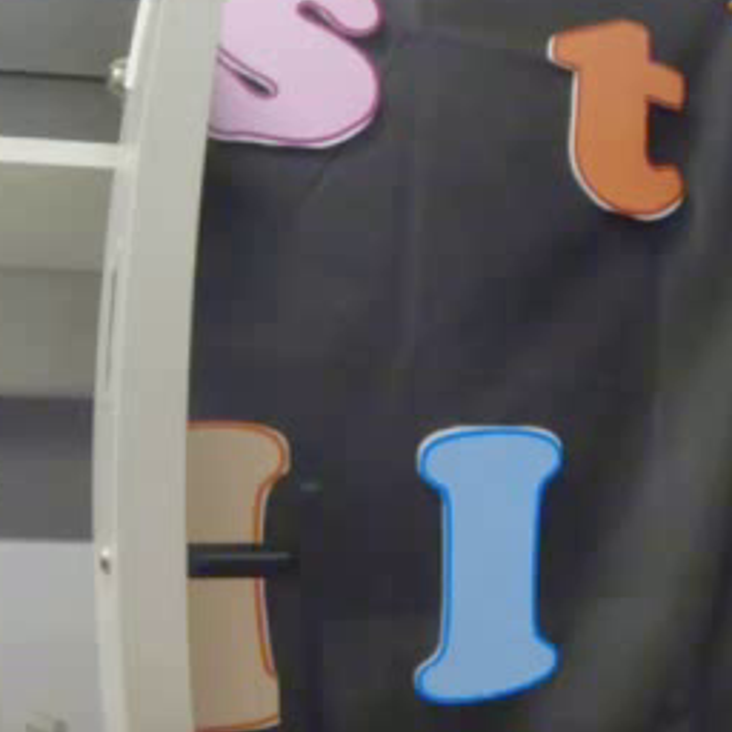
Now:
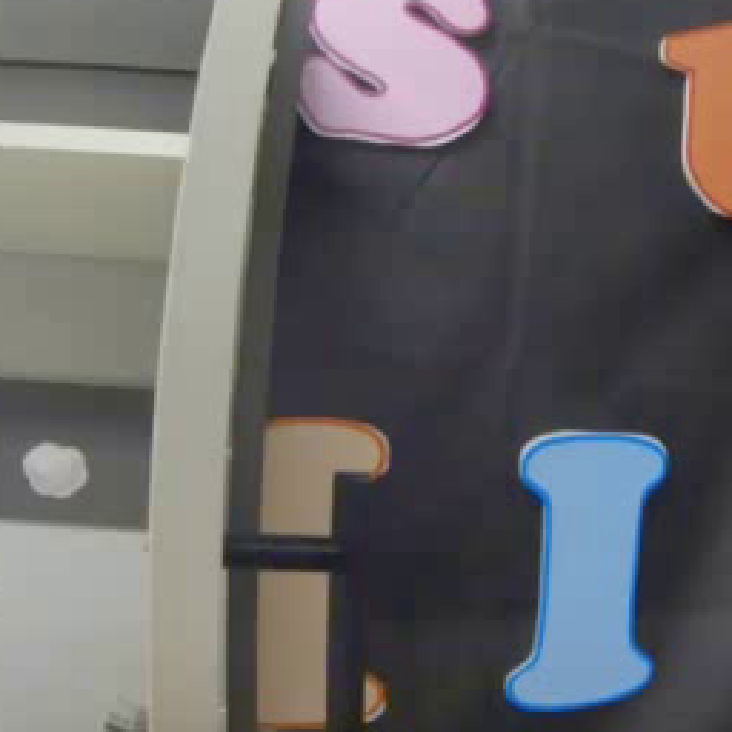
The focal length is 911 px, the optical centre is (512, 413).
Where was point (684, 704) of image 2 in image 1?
[590, 691]
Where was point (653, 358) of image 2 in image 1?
[544, 353]
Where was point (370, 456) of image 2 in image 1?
[271, 457]
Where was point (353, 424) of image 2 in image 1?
[252, 426]
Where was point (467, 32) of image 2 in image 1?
[358, 33]
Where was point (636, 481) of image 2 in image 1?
[532, 474]
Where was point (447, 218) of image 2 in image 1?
[338, 219]
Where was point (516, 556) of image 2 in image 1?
[419, 552]
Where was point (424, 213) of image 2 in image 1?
[316, 214]
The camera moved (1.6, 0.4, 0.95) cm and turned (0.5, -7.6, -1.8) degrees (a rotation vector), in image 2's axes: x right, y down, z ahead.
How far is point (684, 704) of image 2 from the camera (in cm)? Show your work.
Match in image 1: (590, 691)
Lens distortion: too large to triangulate
Estimated depth ≈ 92.2 cm
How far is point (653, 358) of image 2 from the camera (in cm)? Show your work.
Match in image 1: (544, 353)
Lens distortion: too large to triangulate
Estimated depth ≈ 91.0 cm
